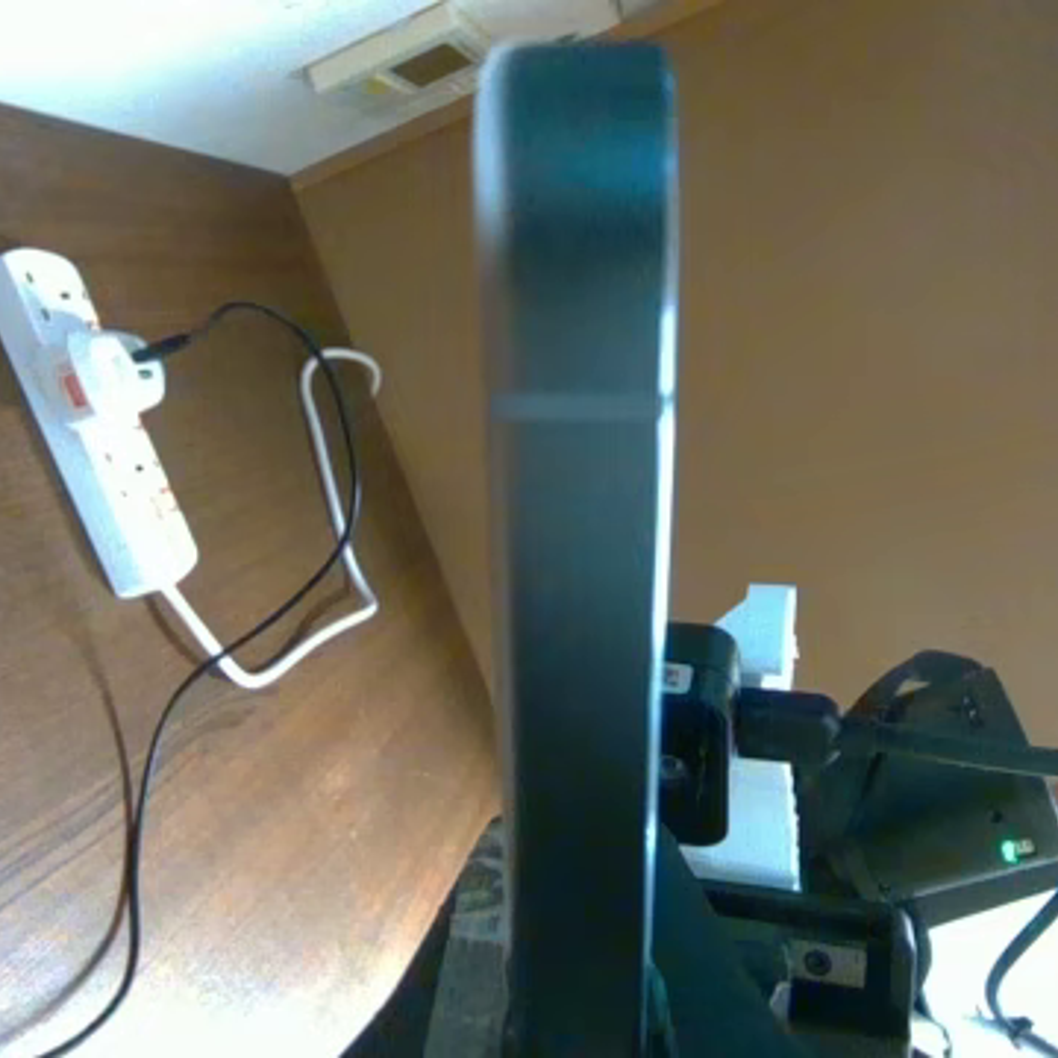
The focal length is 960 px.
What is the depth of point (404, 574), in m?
0.945
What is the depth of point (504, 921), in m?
0.067
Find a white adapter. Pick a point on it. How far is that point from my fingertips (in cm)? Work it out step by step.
Where the fingertips would meet: pixel (577, 868), depth ~ 9.5 cm
White adapter: pixel (92, 392), depth ~ 51.7 cm
Ahead = object depth - fingertip depth = 51.7 - 9.5 = 42.2 cm
Right of the fingertips ~ -26.8 cm
Down from the fingertips ~ -10.9 cm
Straight-line distance = sqrt(ahead**2 + right**2 + down**2) = sqrt(42.2**2 + (-26.8)**2 + (-10.9)**2) = 51.2 cm
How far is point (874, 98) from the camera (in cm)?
83.4
